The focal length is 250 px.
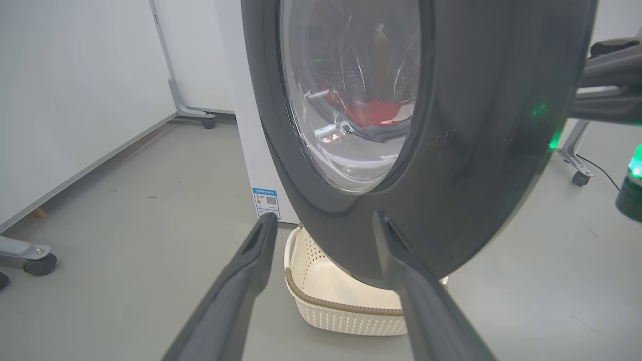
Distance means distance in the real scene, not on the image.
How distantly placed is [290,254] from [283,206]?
200 mm

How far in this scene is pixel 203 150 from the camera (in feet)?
3.34

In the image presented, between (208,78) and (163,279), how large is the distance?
0.85m

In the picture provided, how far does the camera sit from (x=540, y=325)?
18.79 inches

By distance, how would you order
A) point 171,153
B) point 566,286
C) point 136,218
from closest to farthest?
point 566,286 < point 136,218 < point 171,153

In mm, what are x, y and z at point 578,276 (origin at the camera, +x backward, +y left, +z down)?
(-561, -623, 206)

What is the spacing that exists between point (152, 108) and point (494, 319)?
133.2 centimetres

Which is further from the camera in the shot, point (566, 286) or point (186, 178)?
point (186, 178)

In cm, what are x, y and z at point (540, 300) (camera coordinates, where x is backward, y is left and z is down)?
(-52.0, -48.5, 24.0)

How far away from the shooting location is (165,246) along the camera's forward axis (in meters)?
0.64

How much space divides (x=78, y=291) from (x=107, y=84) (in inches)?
26.97

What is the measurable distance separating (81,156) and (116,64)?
13.34 inches

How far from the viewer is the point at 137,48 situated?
88.0cm

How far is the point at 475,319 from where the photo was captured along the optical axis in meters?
0.49

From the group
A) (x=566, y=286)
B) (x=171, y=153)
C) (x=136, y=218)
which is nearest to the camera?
(x=566, y=286)

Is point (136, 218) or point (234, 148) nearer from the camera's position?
point (136, 218)

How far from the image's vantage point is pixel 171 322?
0.49 metres

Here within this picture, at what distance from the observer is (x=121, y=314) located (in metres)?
0.49

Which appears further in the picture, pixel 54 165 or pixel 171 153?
pixel 171 153

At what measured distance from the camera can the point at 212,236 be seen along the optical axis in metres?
0.67

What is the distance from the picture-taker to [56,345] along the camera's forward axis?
0.44 meters

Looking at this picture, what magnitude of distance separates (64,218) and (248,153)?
656 mm

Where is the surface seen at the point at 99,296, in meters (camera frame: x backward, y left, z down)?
(-0.522, 0.493, 0.234)
